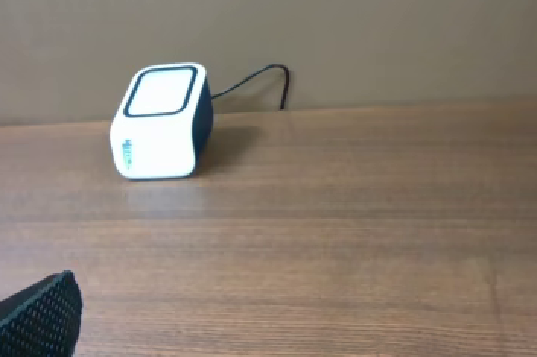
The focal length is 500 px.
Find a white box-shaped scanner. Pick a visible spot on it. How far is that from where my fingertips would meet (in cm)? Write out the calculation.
Where the fingertips would meet: pixel (315, 299), depth ≈ 9.5 cm
White box-shaped scanner: pixel (163, 117), depth ≈ 50.3 cm
Ahead = object depth - fingertip depth = 50.3 - 9.5 = 40.8 cm
Right of the fingertips ≈ -15.6 cm
Down from the fingertips ≈ -3.5 cm
Distance = √(ahead² + right² + down²) = √(40.8² + (-15.6)² + (-3.5)²) = 43.8 cm
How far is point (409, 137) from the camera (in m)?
0.54
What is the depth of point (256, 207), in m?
0.45
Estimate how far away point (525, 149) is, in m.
0.49
